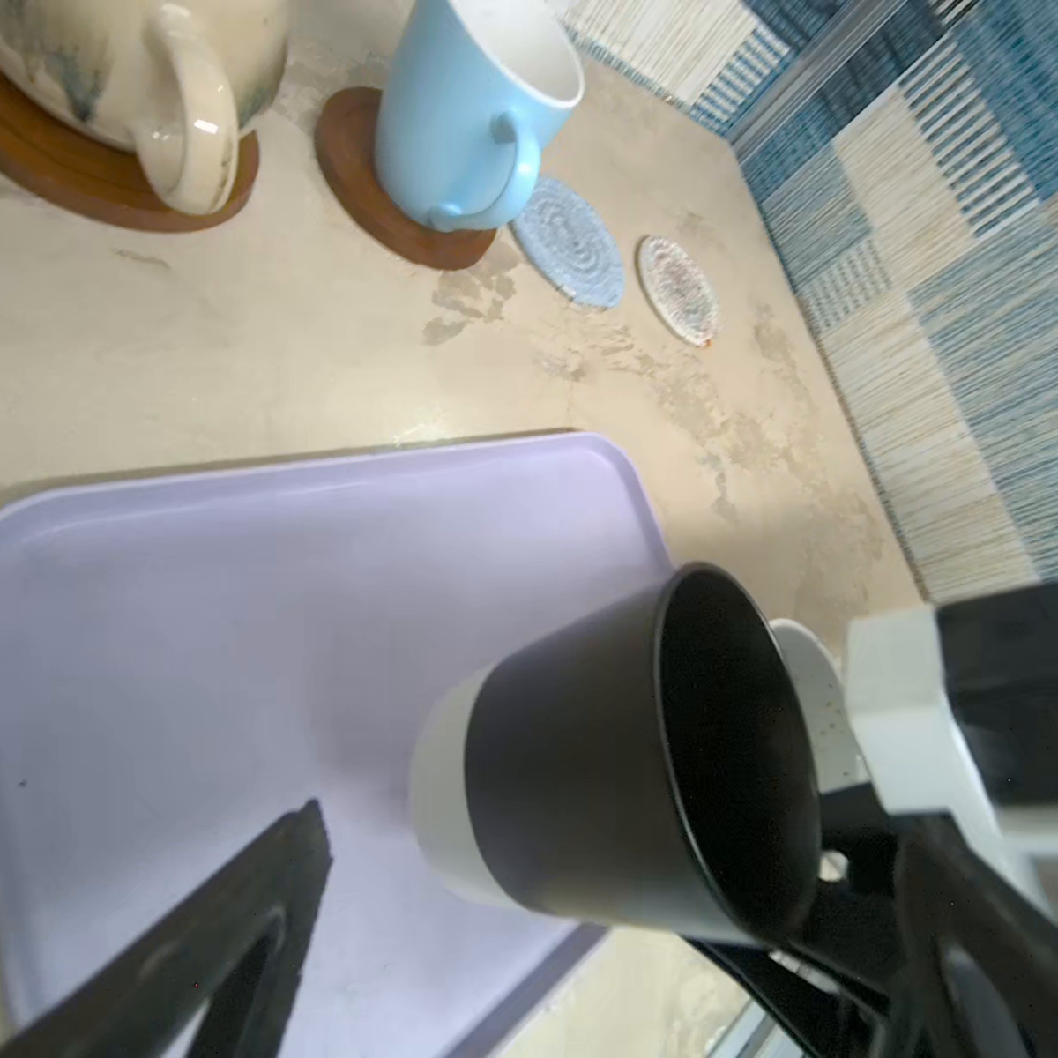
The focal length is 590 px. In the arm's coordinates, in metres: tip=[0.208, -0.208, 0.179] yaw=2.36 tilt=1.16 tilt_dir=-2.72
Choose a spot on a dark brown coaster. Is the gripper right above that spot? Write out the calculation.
Dark brown coaster: pixel (52, 160)
Spot straight below the gripper: (292, 885)
Error right in the image ~ -0.150 m
Error up in the image ~ 0.219 m
Image right, in the arm's axes = (cos(yaw), sin(yaw)) = (cos(2.36), sin(2.36)) = (-0.710, 0.704)
Image up, in the arm's axes = (-sin(yaw), cos(yaw)) = (-0.704, -0.710)
Move = error right * image right + error up * image up = -0.150 * (-0.710, 0.704) + 0.219 * (-0.704, -0.710) = (-0.048, -0.261) m
New position = tip + move = (0.208, -0.208) + (-0.048, -0.261) = (0.160, -0.469) m
Length of the move = sqrt((-0.048)**2 + (-0.261)**2) = 0.265 m
Lined up (within 0.02 m)? 0.265 >= 0.02, so no
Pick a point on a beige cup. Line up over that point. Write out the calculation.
Beige cup: pixel (158, 75)
Spot straight below the gripper: (292, 885)
Error right in the image ~ -0.122 m
Error up in the image ~ 0.215 m
Image right, in the arm's axes = (cos(yaw), sin(yaw)) = (cos(2.36), sin(2.36)) = (-0.710, 0.704)
Image up, in the arm's axes = (-sin(yaw), cos(yaw)) = (-0.704, -0.710)
Move = error right * image right + error up * image up = -0.122 * (-0.710, 0.704) + 0.215 * (-0.704, -0.710) = (-0.065, -0.239) m
New position = tip + move = (0.208, -0.208) + (-0.065, -0.239) = (0.143, -0.447) m
Length of the move = sqrt((-0.065)**2 + (-0.239)**2) = 0.248 m
Already lined up (within 0.02 m)? 0.248 >= 0.02, so no
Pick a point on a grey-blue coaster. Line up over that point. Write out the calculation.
Grey-blue coaster: pixel (563, 236)
Spot straight below the gripper: (292, 885)
Error right in the image ~ 0.079 m
Error up in the image ~ 0.384 m
Image right, in the arm's axes = (cos(yaw), sin(yaw)) = (cos(2.36), sin(2.36)) = (-0.710, 0.704)
Image up, in the arm's axes = (-sin(yaw), cos(yaw)) = (-0.704, -0.710)
Move = error right * image right + error up * image up = 0.079 * (-0.710, 0.704) + 0.384 * (-0.704, -0.710) = (-0.326, -0.217) m
New position = tip + move = (0.208, -0.208) + (-0.326, -0.217) = (-0.118, -0.425) m
Length of the move = sqrt((-0.326)**2 + (-0.217)**2) = 0.392 m
Already lined up (within 0.02 m)? 0.392 >= 0.02, so no
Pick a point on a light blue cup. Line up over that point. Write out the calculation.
Light blue cup: pixel (487, 71)
Spot straight below the gripper: (292, 885)
Error right in the image ~ -0.028 m, after correcting for the viewing angle (in raw pixels, the point is right of the landing spot)
Error up in the image ~ 0.289 m
Image right, in the arm's axes = (cos(yaw), sin(yaw)) = (cos(2.36), sin(2.36)) = (-0.710, 0.704)
Image up, in the arm's axes = (-sin(yaw), cos(yaw)) = (-0.704, -0.710)
Move = error right * image right + error up * image up = -0.028 * (-0.710, 0.704) + 0.289 * (-0.704, -0.710) = (-0.184, -0.225) m
New position = tip + move = (0.208, -0.208) + (-0.184, -0.225) = (0.024, -0.433) m
Length of the move = sqrt((-0.184)**2 + (-0.225)**2) = 0.291 m
Already lined up (within 0.02 m)? 0.291 >= 0.02, so no
